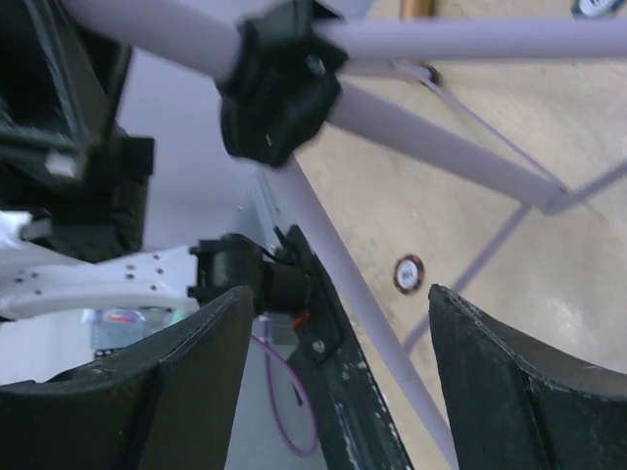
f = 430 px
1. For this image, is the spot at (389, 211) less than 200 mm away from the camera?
no
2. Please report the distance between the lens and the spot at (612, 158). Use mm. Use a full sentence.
The spot at (612, 158) has a depth from the camera of 275 mm.
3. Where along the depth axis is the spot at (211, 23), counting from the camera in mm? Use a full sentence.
The range from the camera to the spot at (211, 23) is 135 mm.
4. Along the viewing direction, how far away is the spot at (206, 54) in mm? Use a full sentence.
From the lens, the spot at (206, 54) is about 137 mm away.
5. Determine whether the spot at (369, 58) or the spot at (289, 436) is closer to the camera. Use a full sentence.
Between the spot at (369, 58) and the spot at (289, 436), the one that comes first in depth is the spot at (369, 58).
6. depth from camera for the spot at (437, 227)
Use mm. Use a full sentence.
The depth of the spot at (437, 227) is 396 mm.
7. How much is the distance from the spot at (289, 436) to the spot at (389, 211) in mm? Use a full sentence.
The spot at (289, 436) and the spot at (389, 211) sit about 303 mm from each other.
